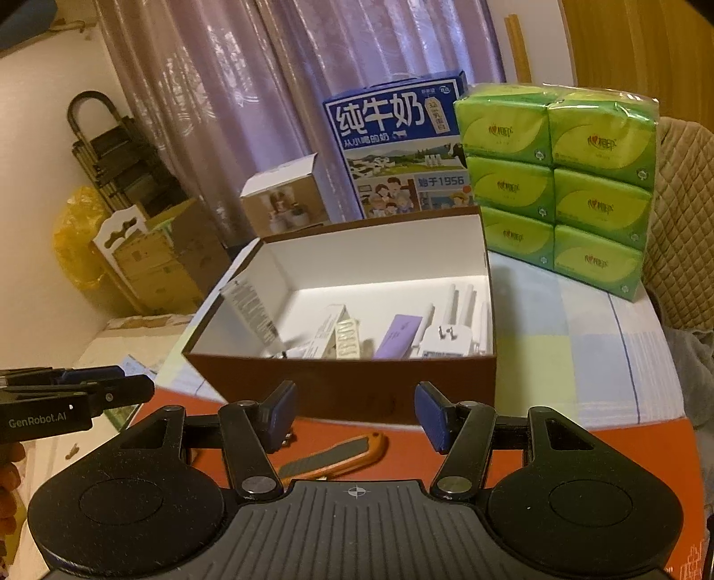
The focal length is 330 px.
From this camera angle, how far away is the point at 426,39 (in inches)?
36.42

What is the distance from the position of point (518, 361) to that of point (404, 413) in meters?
0.15

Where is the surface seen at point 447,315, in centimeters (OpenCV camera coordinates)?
(11.9, 0.8, 42.9)

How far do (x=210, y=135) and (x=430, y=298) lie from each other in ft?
5.14

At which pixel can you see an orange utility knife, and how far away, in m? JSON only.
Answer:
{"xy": [332, 452], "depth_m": 0.326}

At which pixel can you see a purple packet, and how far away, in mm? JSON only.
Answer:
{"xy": [396, 335], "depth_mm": 415}

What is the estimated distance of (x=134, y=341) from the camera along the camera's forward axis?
1193mm

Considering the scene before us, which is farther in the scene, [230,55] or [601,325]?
[230,55]

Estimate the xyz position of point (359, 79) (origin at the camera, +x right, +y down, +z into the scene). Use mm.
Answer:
(8, -954, 1149)

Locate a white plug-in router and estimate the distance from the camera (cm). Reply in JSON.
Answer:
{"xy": [446, 341], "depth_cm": 36.5}

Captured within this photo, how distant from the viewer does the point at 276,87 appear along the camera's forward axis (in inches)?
47.96

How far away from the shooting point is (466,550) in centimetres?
4.1

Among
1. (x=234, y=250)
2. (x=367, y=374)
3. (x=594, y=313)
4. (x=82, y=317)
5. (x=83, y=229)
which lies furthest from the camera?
(x=234, y=250)

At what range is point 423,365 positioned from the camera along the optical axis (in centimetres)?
25.7

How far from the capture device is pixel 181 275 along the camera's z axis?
1149 millimetres

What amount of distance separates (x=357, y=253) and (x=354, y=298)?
0.233 feet

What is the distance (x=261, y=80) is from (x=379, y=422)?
59.13 inches

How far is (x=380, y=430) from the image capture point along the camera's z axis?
1.142ft

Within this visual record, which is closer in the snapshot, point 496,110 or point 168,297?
point 496,110

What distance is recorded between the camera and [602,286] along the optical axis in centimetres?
36.7
